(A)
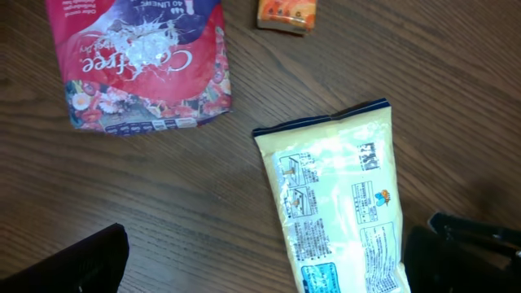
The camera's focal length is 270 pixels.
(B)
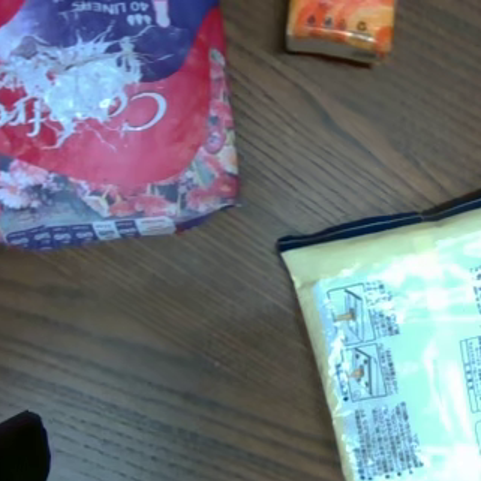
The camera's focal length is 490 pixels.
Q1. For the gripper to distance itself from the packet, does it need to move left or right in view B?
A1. left

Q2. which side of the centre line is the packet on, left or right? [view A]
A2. right

